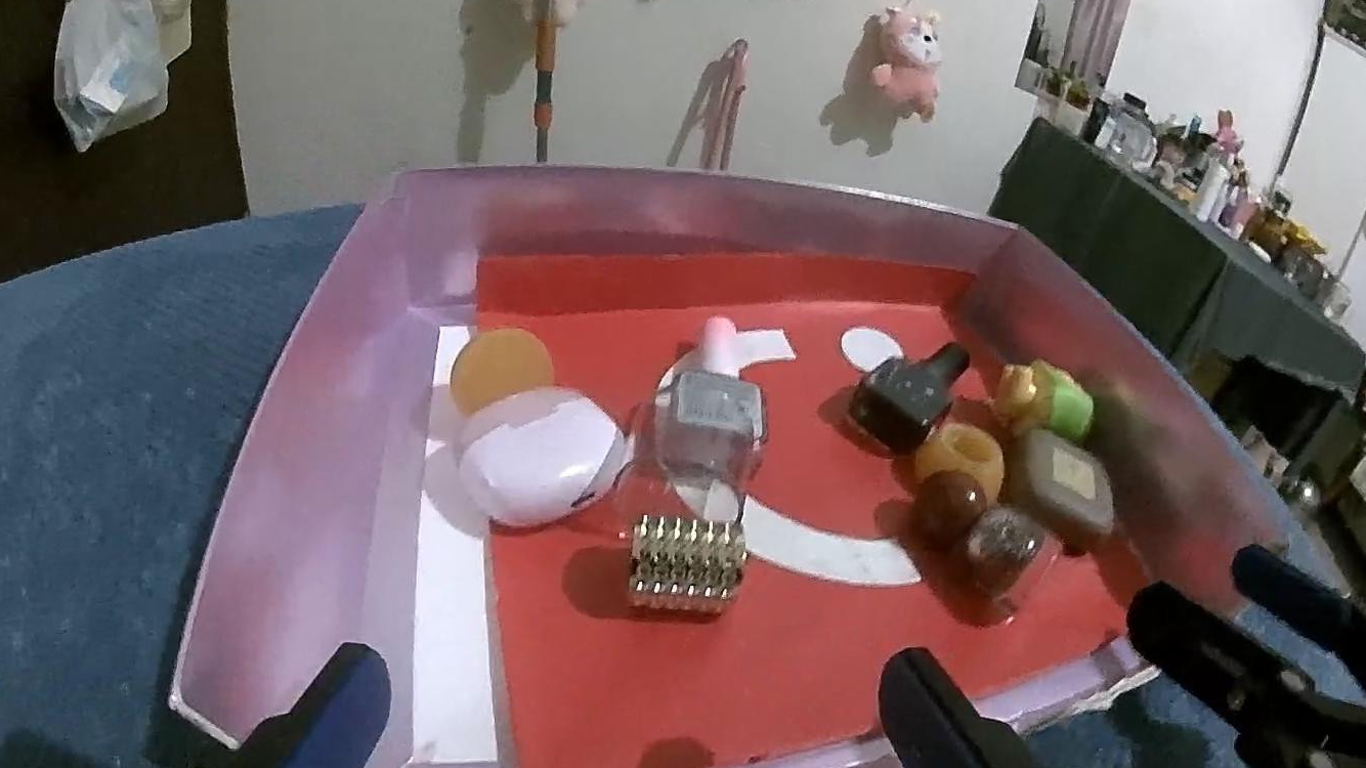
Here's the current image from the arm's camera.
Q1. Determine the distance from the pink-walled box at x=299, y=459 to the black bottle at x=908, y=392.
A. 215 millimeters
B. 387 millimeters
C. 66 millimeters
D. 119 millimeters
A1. A

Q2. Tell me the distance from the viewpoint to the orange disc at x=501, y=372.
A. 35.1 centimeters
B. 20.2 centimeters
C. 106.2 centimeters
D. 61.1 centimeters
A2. B

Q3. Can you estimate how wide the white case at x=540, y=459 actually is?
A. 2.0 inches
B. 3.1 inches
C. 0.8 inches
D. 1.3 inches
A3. A

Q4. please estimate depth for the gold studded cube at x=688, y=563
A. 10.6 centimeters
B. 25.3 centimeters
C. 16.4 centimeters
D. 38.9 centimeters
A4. C

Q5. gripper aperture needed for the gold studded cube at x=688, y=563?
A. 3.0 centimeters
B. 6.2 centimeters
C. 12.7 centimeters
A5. A

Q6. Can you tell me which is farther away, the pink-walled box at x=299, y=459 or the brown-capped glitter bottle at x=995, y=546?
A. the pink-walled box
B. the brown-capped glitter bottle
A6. B

